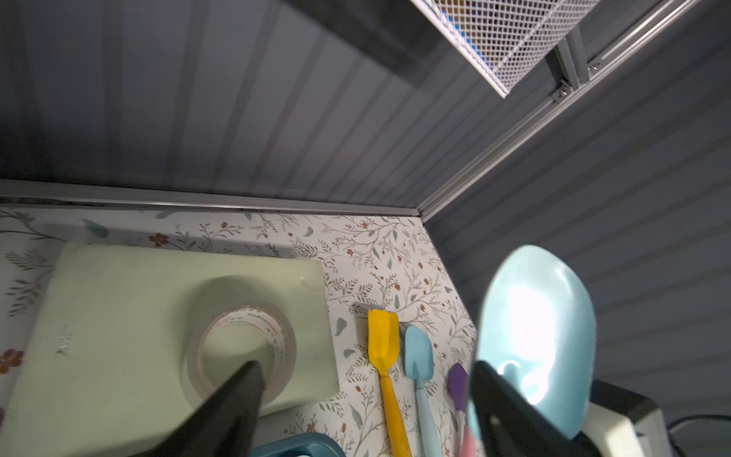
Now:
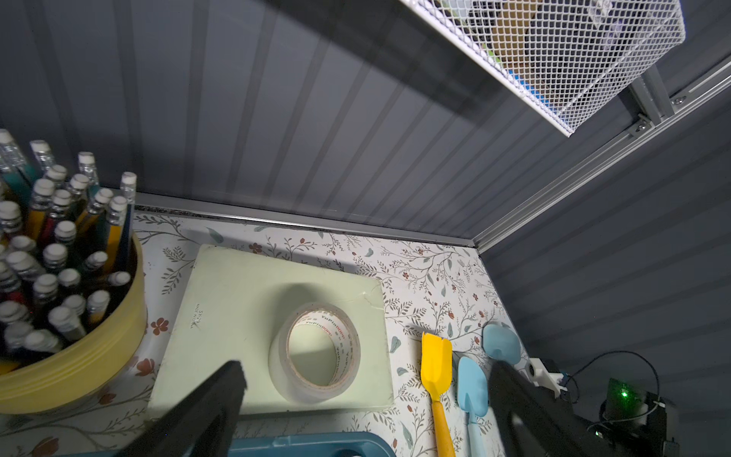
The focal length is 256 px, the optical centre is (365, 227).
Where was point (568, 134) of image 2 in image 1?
[503, 95]
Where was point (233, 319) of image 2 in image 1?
[125, 336]
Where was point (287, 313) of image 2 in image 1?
[200, 319]
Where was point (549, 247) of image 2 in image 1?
[485, 211]
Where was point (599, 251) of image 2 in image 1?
[527, 212]
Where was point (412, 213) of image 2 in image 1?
[354, 185]
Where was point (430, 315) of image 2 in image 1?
[376, 290]
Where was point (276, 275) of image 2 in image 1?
[187, 271]
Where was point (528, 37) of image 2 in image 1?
out of view
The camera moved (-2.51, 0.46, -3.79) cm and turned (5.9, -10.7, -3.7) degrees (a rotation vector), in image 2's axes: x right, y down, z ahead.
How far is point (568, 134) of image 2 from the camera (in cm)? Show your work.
Match in image 1: (503, 95)
Lens distortion: small, but non-square pixels can throw off triangulation
Estimated depth ≈ 29.9 cm
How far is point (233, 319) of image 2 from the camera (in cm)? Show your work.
Match in image 1: (125, 336)
Lens distortion: small
With the camera's turn undone = (125, 336) rotated by (-5.9, 10.7, 3.7) degrees = (188, 337)
Parallax in x = 188 − 233 = -45 px
Pixels from centre = 188 − 365 = -177 px
Depth = (focal length × move right − pixels from centre × move ahead) / parallax = (256 × (-2.51) − (-177) × (-3.79)) / (-45) = (-642.56 − 670.83) / (-45) = -1313.39 / (-45) = 29.2 cm
